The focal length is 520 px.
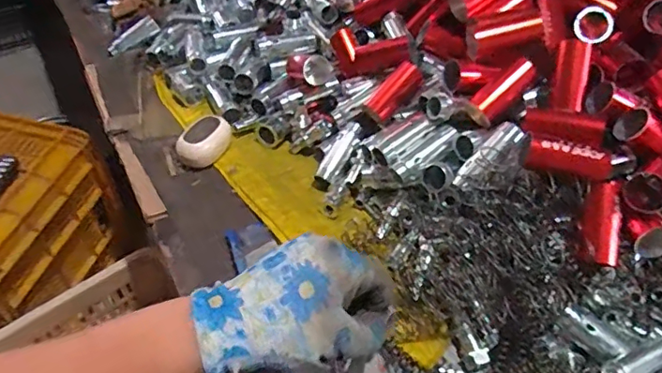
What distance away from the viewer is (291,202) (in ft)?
1.701

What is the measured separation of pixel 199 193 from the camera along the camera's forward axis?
0.525 metres

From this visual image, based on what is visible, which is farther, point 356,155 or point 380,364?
point 356,155

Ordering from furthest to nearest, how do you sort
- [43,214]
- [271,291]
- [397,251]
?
[43,214]
[397,251]
[271,291]

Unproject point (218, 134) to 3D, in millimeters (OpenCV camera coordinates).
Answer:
(-118, -54, 548)

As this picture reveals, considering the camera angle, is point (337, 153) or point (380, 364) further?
point (337, 153)

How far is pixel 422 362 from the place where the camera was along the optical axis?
394 mm

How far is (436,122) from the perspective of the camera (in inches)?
19.21

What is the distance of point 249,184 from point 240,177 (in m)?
0.015

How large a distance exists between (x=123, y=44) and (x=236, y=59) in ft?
0.554

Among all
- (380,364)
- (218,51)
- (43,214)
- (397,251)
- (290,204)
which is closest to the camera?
(380,364)

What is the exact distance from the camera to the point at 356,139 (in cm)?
53.8

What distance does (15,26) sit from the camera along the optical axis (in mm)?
1727

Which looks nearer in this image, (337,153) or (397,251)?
(397,251)

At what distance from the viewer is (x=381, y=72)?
0.556m

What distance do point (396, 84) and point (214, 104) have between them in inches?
8.77

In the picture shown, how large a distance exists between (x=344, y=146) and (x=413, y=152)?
84 millimetres

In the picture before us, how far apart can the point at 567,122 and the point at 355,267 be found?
23.8 centimetres

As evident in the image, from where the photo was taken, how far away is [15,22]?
1718 mm

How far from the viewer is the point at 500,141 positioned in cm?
43.9

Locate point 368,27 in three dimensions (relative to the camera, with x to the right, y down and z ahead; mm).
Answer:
(44, -184, 606)

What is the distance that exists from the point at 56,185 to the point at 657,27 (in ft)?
2.843

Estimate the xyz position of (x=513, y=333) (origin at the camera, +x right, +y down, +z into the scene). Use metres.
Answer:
(0.136, 0.109, 0.390)
